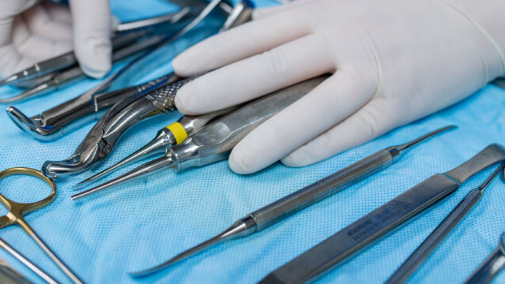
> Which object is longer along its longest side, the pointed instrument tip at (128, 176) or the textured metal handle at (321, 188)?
The textured metal handle is larger.
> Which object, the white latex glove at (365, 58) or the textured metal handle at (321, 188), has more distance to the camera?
That's the white latex glove.
